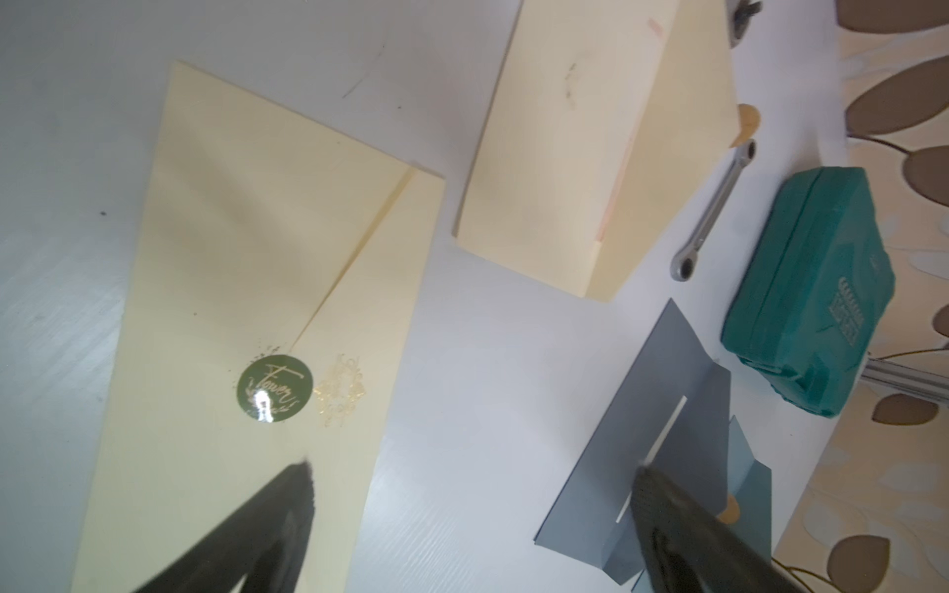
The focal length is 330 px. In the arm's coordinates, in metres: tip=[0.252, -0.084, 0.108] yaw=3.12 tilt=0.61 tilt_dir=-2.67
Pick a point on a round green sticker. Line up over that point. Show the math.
Round green sticker: pixel (275, 388)
Where the gripper would land: (378, 366)
Offset right in the image: about -0.048 m
Offset up in the image: about -0.001 m
Image right, in the arm's axes = (cos(yaw), sin(yaw)) = (cos(3.12), sin(3.12)) = (-1.000, 0.022)
Image up, in the arm's axes = (-sin(yaw), cos(yaw)) = (-0.022, -1.000)
Move = offset right * image right + offset up * image up = -0.048 * (-1.000, 0.022) + (-0.001) * (-0.022, -1.000) = (0.048, 0.000) m
Goal = tip + move = (0.252, -0.084) + (0.048, 0.000) = (0.300, -0.084) m
Distance to move = sqrt(0.048^2 + 0.000^2) = 0.048 m
Lined up before moving (within 0.02 m)? 0.048 >= 0.02, so no
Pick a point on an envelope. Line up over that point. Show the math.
Envelope: pixel (288, 221)
Where the gripper would land: (378, 366)
Offset right in the image: about -0.036 m
Offset up in the image: about 0.070 m
Image right, in the arm's axes = (cos(yaw), sin(yaw)) = (cos(3.12), sin(3.12)) = (-1.000, 0.022)
Image up, in the arm's axes = (-sin(yaw), cos(yaw)) = (-0.022, -1.000)
Move = offset right * image right + offset up * image up = -0.036 * (-1.000, 0.022) + 0.070 * (-0.022, -1.000) = (0.034, -0.071) m
Goal = tip + move = (0.252, -0.084) + (0.034, -0.071) = (0.286, -0.155) m
Distance to move = sqrt(0.034^2 + (-0.071)^2) = 0.079 m
Lined up before moving (within 0.02 m)? 0.079 >= 0.02, so no
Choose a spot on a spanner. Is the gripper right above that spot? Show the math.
Spanner: pixel (687, 258)
Where the gripper would land: (378, 366)
Offset right in the image: about 0.253 m
Offset up in the image: about 0.043 m
Image right, in the arm's axes = (cos(yaw), sin(yaw)) = (cos(3.12), sin(3.12)) = (-1.000, 0.022)
Image up, in the arm's axes = (-sin(yaw), cos(yaw)) = (-0.022, -1.000)
Move = offset right * image right + offset up * image up = 0.253 * (-1.000, 0.022) + 0.043 * (-0.022, -1.000) = (-0.254, -0.037) m
Goal = tip + move = (0.252, -0.084) + (-0.254, -0.037) = (-0.002, -0.121) m
Distance to move = sqrt((-0.254)^2 + (-0.037)^2) = 0.257 m
Lined up (within 0.02 m)? 0.257 >= 0.02, so no
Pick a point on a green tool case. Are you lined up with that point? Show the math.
Green tool case: pixel (815, 293)
Where the gripper would land: (378, 366)
Offset right in the image: about 0.379 m
Offset up in the image: about 0.011 m
Image right, in the arm's axes = (cos(yaw), sin(yaw)) = (cos(3.12), sin(3.12)) = (-1.000, 0.022)
Image up, in the arm's axes = (-sin(yaw), cos(yaw)) = (-0.022, -1.000)
Move = offset right * image right + offset up * image up = 0.379 * (-1.000, 0.022) + 0.011 * (-0.022, -1.000) = (-0.379, -0.003) m
Goal = tip + move = (0.252, -0.084) + (-0.379, -0.003) = (-0.127, -0.087) m
Distance to move = sqrt((-0.379)^2 + (-0.003)^2) = 0.379 m
Lined up (within 0.02 m)? 0.379 >= 0.02, so no
